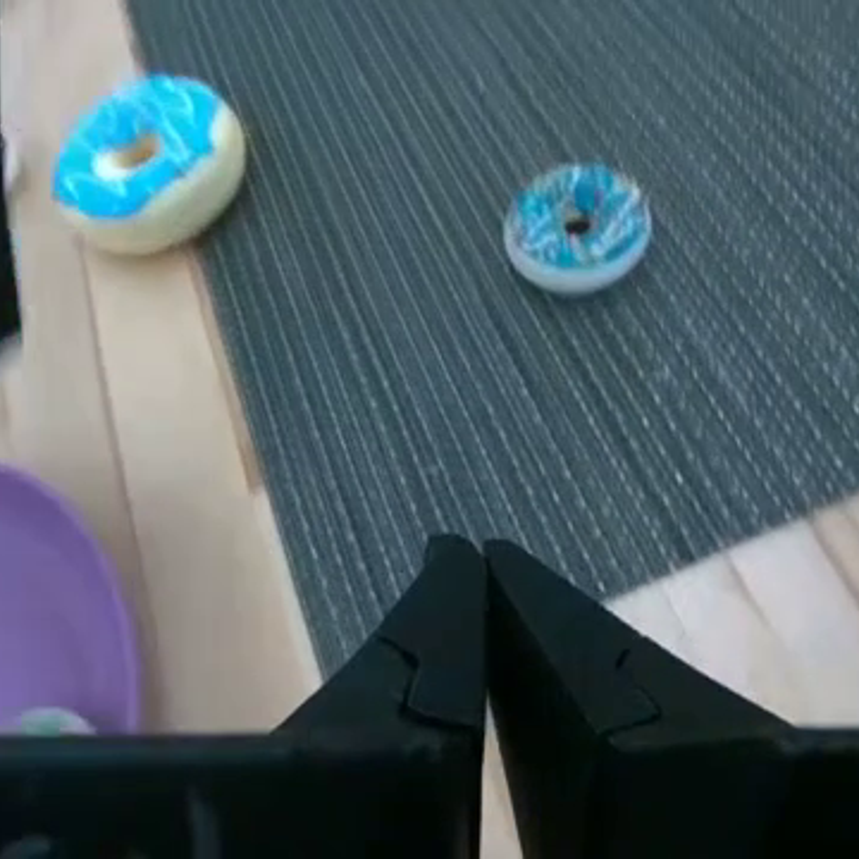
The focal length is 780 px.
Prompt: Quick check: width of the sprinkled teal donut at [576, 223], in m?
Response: 0.048 m

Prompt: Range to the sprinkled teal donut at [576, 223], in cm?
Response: 26.8 cm

